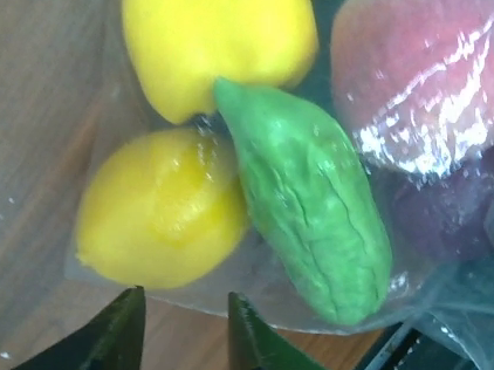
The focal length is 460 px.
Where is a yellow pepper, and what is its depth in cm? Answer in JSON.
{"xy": [214, 9], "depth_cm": 14.9}
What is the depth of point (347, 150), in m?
0.14
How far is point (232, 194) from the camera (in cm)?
16.7
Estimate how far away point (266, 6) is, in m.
0.15
